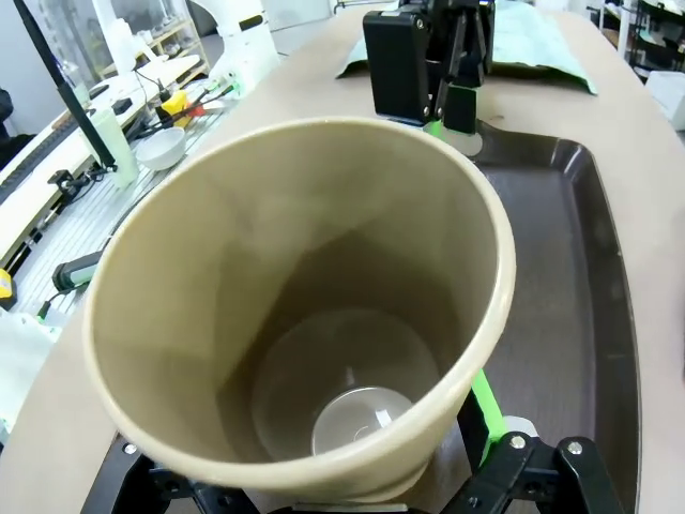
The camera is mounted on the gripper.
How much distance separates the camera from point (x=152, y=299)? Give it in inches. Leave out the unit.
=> 3.9
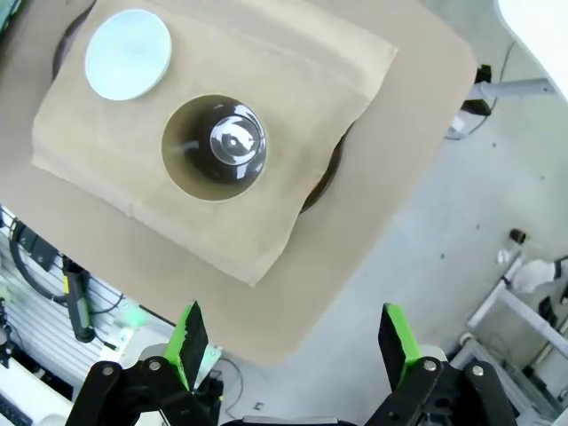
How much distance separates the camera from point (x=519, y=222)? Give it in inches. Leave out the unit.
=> 56.6
